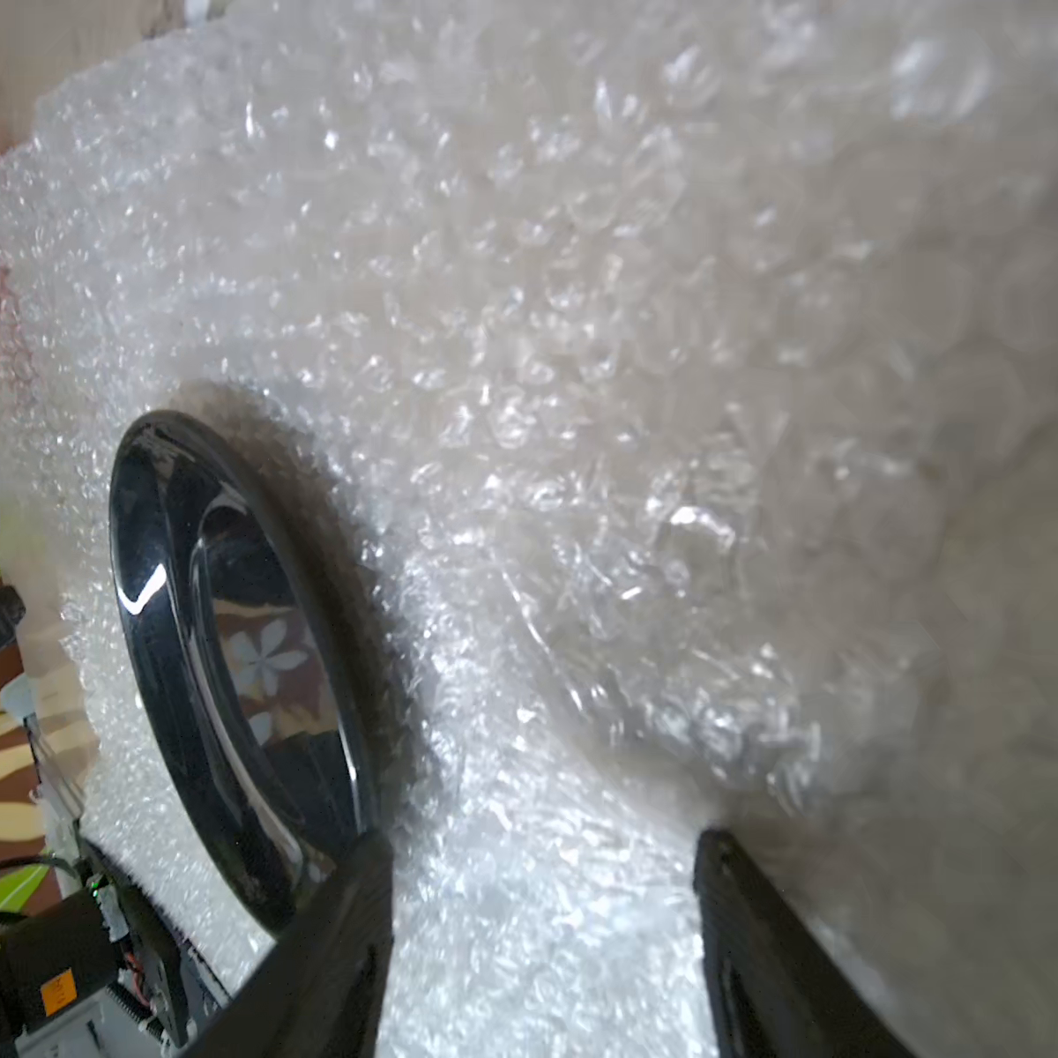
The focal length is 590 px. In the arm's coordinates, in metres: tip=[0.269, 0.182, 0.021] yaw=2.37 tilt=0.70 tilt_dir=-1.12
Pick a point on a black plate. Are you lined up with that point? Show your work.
Black plate: pixel (242, 677)
Going straight down, the gripper lands at: (605, 809)
Error right in the picture: about -0.141 m
Error up in the picture: about -0.020 m (measured parallel to the ground, though from here the point appears above the landing spot)
Picture right, in the arm's axes = (cos(yaw), sin(yaw)) = (cos(2.37), sin(2.37)) = (-0.717, 0.697)
Picture up, in the arm's axes = (-sin(yaw), cos(yaw)) = (-0.697, -0.717)
Move = error right * picture right + error up * picture up = -0.141 * (-0.717, 0.697) + (-0.020) * (-0.697, -0.717) = (0.115, -0.084) m
Goal = tip + move = (0.269, 0.182) + (0.115, -0.084) = (0.384, 0.098) m
Distance to move = sqrt(0.115^2 + (-0.084)^2) = 0.142 m
Lined up (within 0.02 m)? 0.142 >= 0.02, so no
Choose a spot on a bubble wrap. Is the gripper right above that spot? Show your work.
Bubble wrap: pixel (777, 361)
Going straight down, the gripper lands at: (605, 809)
Error right in the picture: about 0.025 m
Error up in the picture: about 0.073 m
Picture right, in the arm's axes = (cos(yaw), sin(yaw)) = (cos(2.37), sin(2.37)) = (-0.717, 0.697)
Picture up, in the arm's axes = (-sin(yaw), cos(yaw)) = (-0.697, -0.717)
Move = error right * picture right + error up * picture up = 0.025 * (-0.717, 0.697) + 0.073 * (-0.697, -0.717) = (-0.069, -0.035) m
Goal = tip + move = (0.269, 0.182) + (-0.069, -0.035) = (0.200, 0.147) m
Distance to move = sqrt((-0.069)^2 + (-0.035)^2) = 0.077 m
Lined up (within 0.02 m)? 0.077 >= 0.02, so no
